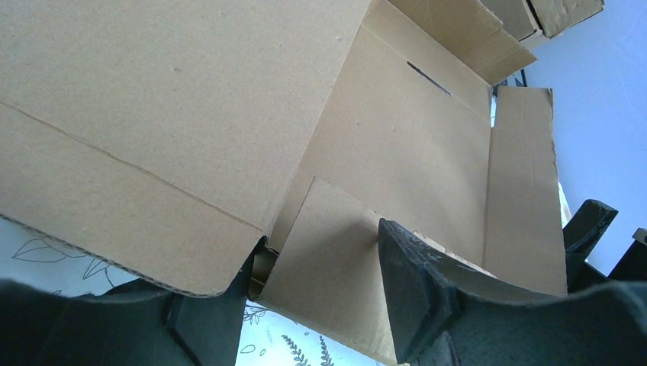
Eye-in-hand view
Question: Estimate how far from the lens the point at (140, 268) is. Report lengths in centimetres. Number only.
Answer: 8.4

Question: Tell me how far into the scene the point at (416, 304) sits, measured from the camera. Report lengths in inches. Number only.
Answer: 3.5

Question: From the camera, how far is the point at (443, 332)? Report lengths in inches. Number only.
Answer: 2.7

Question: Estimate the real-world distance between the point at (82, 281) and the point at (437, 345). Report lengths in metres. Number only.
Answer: 0.145

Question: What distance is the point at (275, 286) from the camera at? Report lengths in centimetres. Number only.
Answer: 12.0

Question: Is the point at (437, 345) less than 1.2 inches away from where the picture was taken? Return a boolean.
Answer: False

